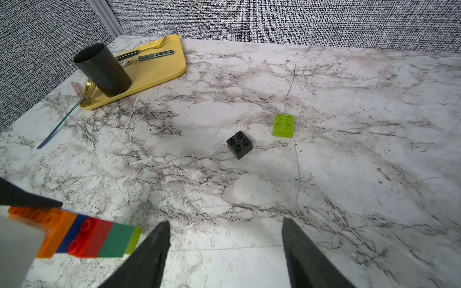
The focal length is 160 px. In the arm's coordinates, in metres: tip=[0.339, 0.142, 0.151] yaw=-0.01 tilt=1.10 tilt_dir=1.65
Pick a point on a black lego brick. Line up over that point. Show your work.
Black lego brick: pixel (239, 143)
Going straight down, the gripper lands at: (245, 250)
Error right in the image ≈ 0.001 m
Error up in the image ≈ 0.141 m
Image right, in the arm's axes = (cos(yaw), sin(yaw)) = (cos(-0.01), sin(-0.01)) = (1.000, -0.010)
Image up, in the arm's axes = (-sin(yaw), cos(yaw)) = (0.010, 1.000)
Move = error right * image right + error up * image up = 0.001 * (1.000, -0.010) + 0.141 * (0.010, 1.000) = (0.002, 0.141) m
Target = tip + move = (0.339, 0.142) + (0.002, 0.141) = (0.341, 0.283) m
Distance to move = sqrt(0.002^2 + 0.141^2) = 0.141 m
Lined up before the move (within 0.02 m)? 0.141 >= 0.02, so no
